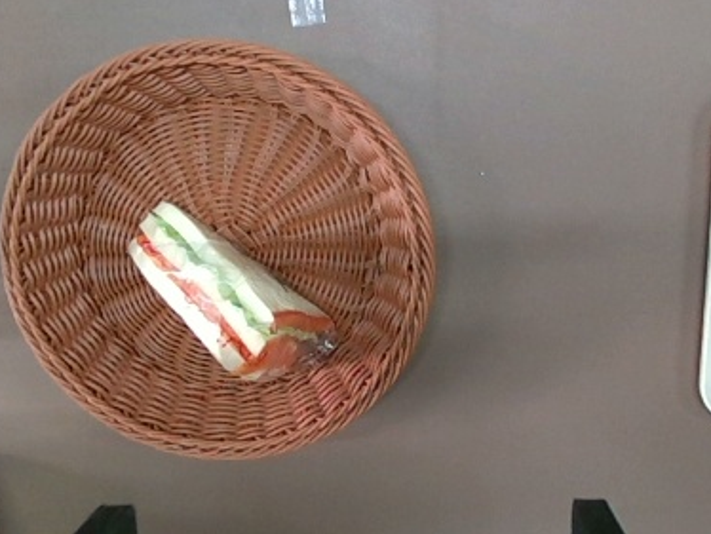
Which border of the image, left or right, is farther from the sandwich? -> Right
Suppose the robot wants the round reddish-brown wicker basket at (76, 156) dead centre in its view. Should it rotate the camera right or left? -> Left
